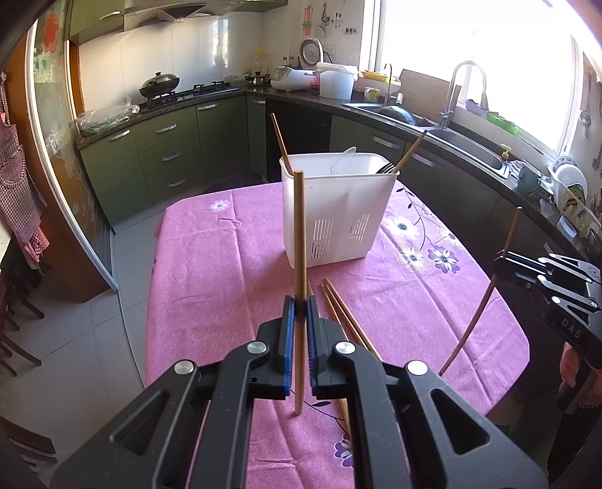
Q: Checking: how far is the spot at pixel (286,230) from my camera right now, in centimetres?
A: 31.2cm.
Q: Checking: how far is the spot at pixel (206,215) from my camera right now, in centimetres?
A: 43.9cm.
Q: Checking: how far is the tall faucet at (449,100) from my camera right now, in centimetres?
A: 79.5cm.
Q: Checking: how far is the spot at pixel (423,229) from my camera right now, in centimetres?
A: 43.7cm.
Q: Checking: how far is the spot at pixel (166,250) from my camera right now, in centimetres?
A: 36.7cm.
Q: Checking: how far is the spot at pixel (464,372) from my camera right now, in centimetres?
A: 22.5cm.
